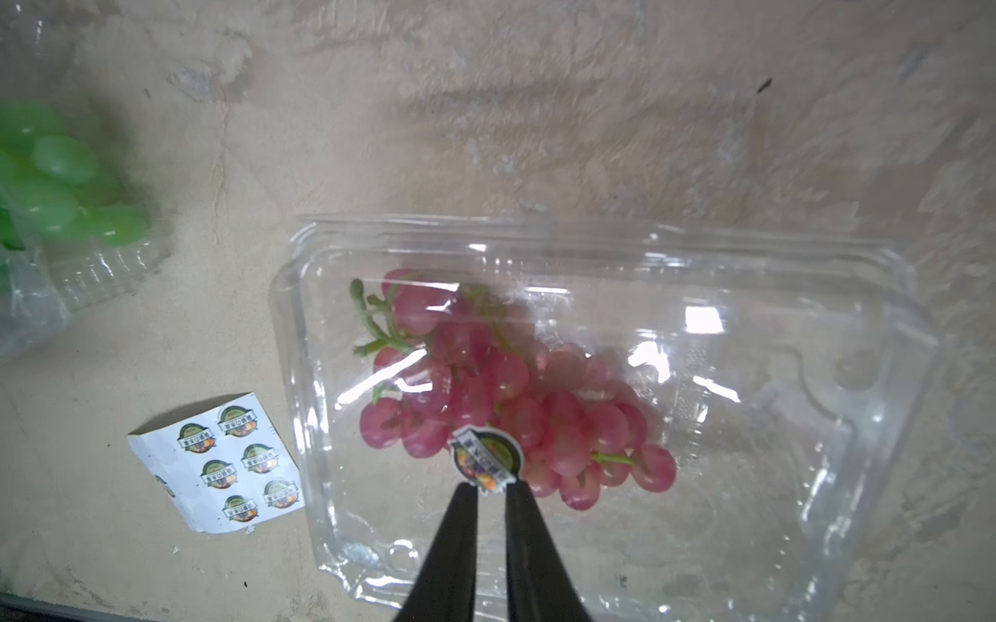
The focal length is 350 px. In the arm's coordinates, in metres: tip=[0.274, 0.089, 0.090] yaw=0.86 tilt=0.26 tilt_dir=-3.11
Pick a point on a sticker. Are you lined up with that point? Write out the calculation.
Sticker: at (486, 459)
Spot straight below the gripper: (500, 480)
Error right in the picture ≈ -0.004 m
Error up in the picture ≈ 0.006 m
Picture right, in the arm's axes = (cos(yaw), sin(yaw)) = (cos(0.86), sin(0.86)) = (0.652, 0.758)
Picture up, in the arm's axes = (-sin(yaw), cos(yaw)) = (-0.758, 0.652)
Move = error right · picture right + error up · picture up = -0.004 · (0.652, 0.758) + 0.006 · (-0.758, 0.652) = (-0.007, 0.001) m
Goal = tip + move = (0.274, 0.089) + (-0.007, 0.001) = (0.267, 0.090) m
Distance to move = √((-0.007)² + 0.001²) = 0.007 m
Lined up (within 0.02 m)? 0.007 < 0.02, so yes
